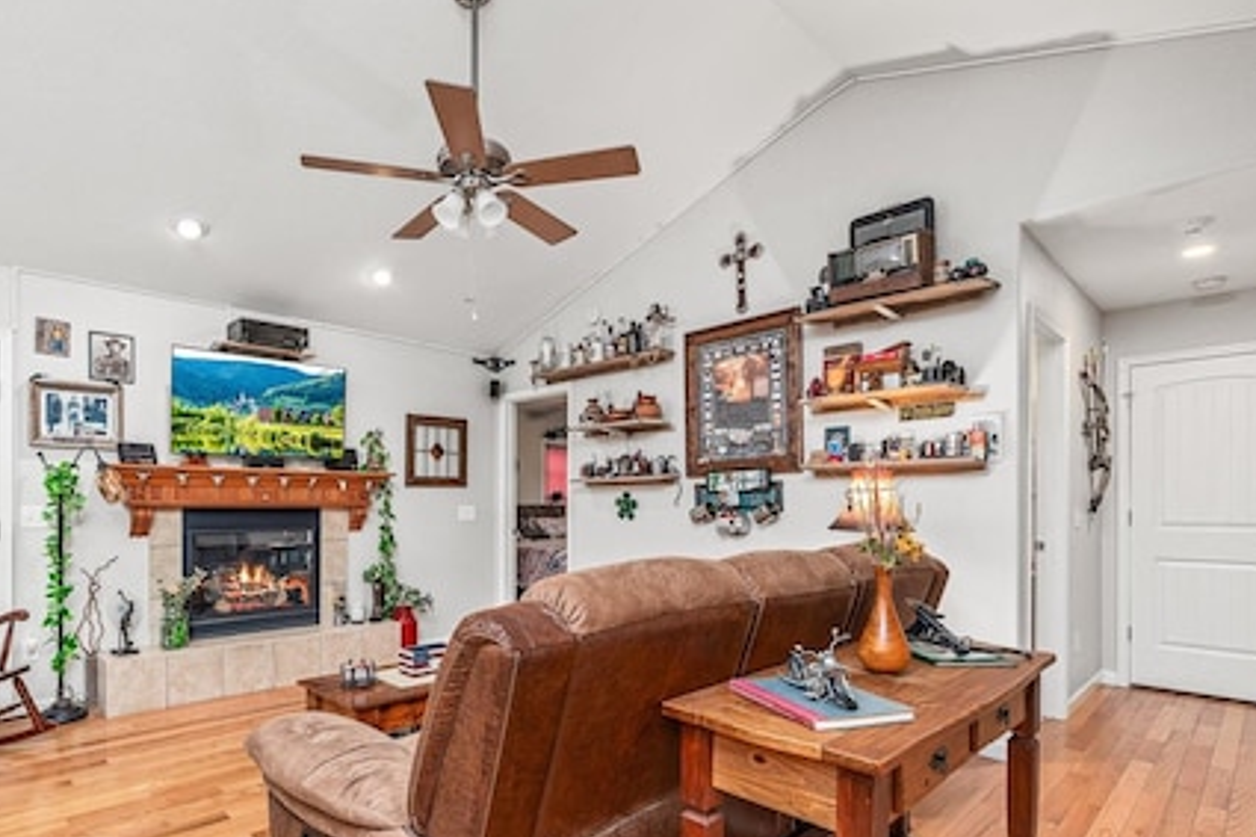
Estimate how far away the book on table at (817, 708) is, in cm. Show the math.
Endpoints: (729, 688), (913, 719)
Actual size ≈ 38.5 cm
Size in the image = √((913 - 729)² + (719 - 688)²) = 187 px
Focal length ≈ 770 px
Depth = focal length × actual size / size in the image = 770 × 38.5 / 187 = 158.5 cm
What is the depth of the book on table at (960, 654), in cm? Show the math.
Endpoints: (909, 649), (1022, 659)
Actual size ≈ 30.8 cm
Size in the image = √((1022 - 909)² + (659 - 649)²) = 113 px
Depth = focal length × actual size / size in the image = 770 × 30.8 / 113 = 209.9 cm
